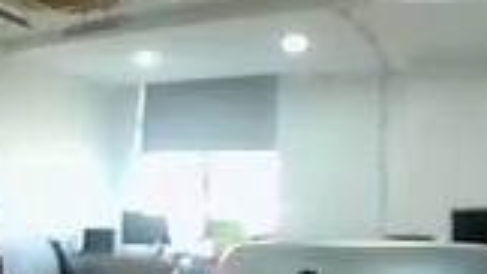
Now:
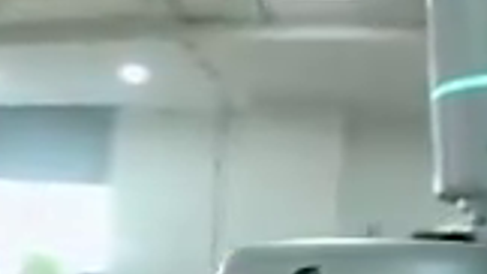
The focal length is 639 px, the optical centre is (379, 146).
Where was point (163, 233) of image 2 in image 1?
[332, 191]
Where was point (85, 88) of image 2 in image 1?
[247, 61]
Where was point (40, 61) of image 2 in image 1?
[203, 39]
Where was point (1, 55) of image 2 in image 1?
[162, 37]
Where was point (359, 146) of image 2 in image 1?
out of view
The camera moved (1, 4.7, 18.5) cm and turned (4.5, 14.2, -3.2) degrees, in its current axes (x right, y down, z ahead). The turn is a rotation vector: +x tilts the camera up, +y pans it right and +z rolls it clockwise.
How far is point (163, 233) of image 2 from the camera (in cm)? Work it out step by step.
Same point in image 1: (332, 191)
Lens distortion: too large to triangulate
Depth ≈ 494.5 cm
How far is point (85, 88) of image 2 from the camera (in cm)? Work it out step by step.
Same point in image 1: (247, 61)
Lens distortion: too large to triangulate
Depth ≈ 489.1 cm
